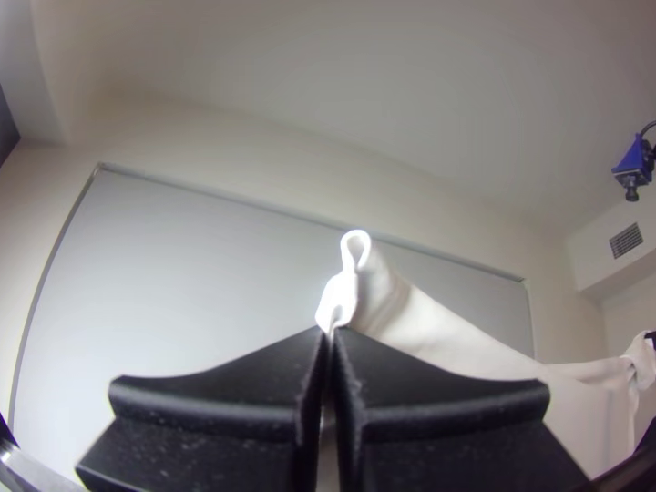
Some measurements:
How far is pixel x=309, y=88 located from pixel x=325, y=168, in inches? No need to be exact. About 12 in.
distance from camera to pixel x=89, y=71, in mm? About 923 mm from the camera.
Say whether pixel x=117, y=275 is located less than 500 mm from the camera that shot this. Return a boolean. False
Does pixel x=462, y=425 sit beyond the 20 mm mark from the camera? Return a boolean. True
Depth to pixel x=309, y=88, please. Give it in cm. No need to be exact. The camera is 105 cm from pixel x=309, y=88.
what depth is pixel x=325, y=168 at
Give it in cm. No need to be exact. It's about 118 cm away.
